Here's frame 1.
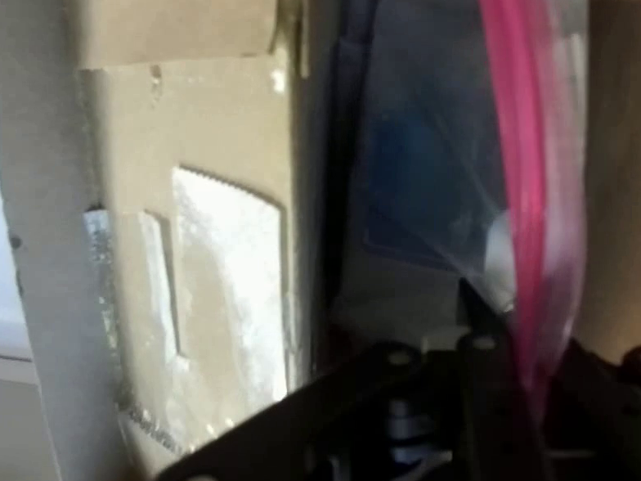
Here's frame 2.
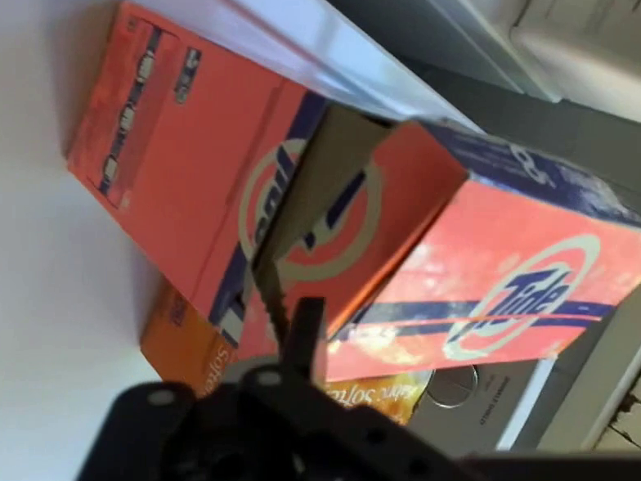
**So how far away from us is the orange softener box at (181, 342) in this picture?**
Roughly 40.8 cm.

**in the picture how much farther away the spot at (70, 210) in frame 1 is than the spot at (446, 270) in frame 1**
Around 5.8 cm, I think.

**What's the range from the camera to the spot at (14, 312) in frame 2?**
Roughly 37.6 cm.

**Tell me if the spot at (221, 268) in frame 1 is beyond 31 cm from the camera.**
Nope

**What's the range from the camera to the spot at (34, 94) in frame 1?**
19.9 cm from the camera.

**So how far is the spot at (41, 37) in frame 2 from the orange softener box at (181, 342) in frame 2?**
My estimate is 19.8 cm.

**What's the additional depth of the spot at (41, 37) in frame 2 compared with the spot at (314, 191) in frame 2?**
My estimate is 10.9 cm.

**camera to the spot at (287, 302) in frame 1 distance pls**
Its depth is about 16.5 cm.

